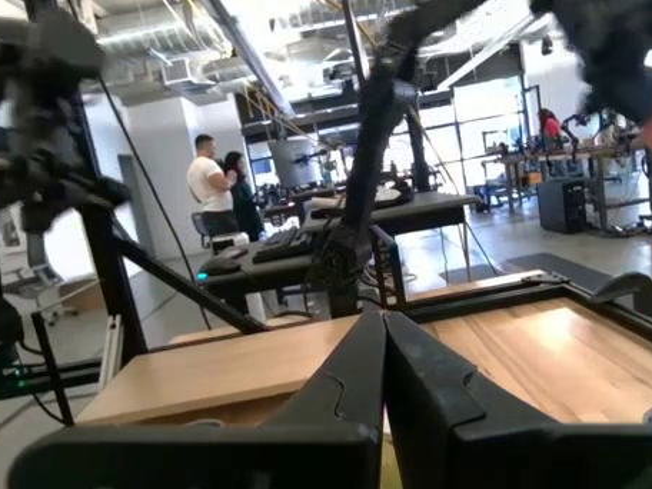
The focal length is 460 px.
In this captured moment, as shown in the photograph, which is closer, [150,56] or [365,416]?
[365,416]

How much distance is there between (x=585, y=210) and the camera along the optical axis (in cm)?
456.6

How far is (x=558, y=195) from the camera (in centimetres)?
461.1

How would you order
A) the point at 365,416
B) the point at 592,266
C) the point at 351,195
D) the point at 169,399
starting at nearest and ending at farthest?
the point at 365,416, the point at 169,399, the point at 351,195, the point at 592,266

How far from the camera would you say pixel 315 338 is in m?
0.66

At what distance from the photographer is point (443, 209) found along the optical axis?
1161 millimetres

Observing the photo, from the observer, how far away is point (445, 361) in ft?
0.25

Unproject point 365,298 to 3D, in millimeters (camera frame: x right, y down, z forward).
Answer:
(70, 95, 815)

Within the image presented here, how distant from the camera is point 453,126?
16.424 ft

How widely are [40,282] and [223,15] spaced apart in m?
3.48

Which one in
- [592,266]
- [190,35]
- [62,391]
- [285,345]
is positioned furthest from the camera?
[190,35]

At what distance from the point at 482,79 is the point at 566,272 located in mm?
2568

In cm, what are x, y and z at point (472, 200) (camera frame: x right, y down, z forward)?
(37.4, -11.0, 117.0)

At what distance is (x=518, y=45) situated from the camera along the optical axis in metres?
5.05

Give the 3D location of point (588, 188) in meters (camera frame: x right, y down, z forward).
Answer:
(2.611, -0.560, 4.508)

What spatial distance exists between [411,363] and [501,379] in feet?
1.69

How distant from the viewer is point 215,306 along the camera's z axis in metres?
0.76

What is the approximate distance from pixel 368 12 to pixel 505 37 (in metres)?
1.51

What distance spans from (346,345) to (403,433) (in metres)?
0.02

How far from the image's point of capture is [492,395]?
65 millimetres

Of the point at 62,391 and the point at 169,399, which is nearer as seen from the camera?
the point at 169,399

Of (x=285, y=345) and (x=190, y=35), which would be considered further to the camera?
(x=190, y=35)

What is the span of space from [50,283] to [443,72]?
15.960 feet
